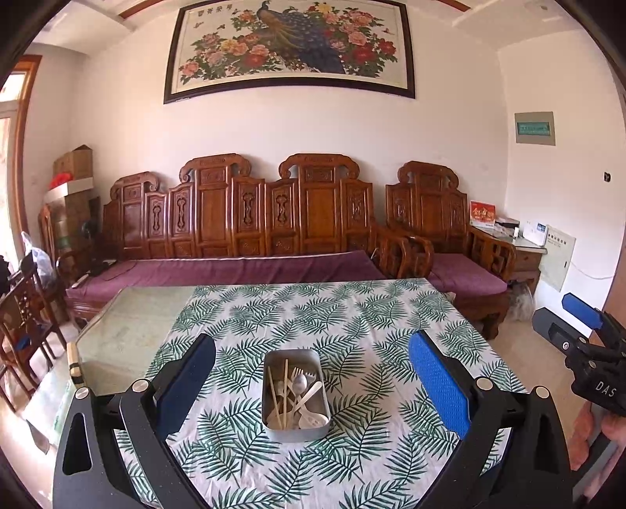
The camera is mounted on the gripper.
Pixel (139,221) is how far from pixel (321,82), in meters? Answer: 1.639m
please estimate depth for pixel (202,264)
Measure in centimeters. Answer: 139.1cm
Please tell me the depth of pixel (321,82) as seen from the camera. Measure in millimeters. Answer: 1268mm
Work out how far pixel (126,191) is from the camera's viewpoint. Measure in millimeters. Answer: 1384mm
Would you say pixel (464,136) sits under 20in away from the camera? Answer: nope
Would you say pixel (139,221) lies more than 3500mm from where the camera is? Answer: nope
